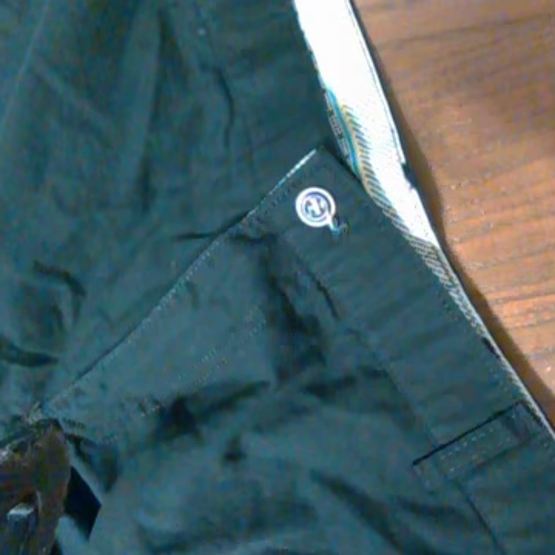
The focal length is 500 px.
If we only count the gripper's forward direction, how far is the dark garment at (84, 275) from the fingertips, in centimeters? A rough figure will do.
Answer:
17 centimeters
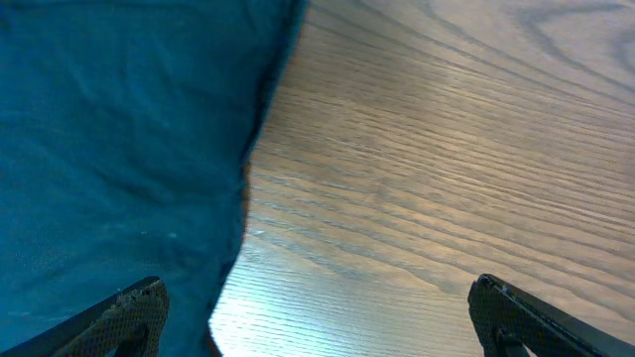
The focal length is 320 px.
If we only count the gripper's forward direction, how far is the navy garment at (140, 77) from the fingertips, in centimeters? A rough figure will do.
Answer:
12 centimeters
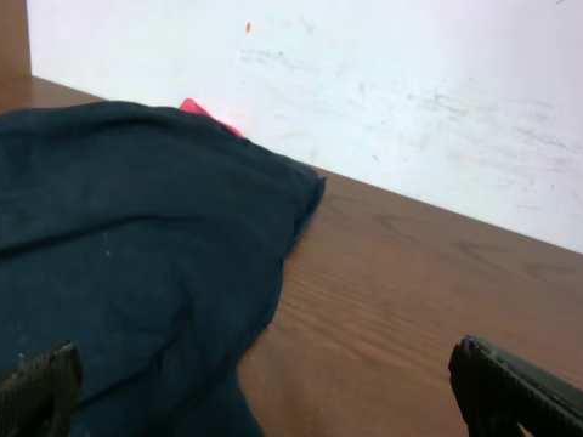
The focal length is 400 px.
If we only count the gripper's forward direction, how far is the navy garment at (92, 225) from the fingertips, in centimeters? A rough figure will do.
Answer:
16 centimeters
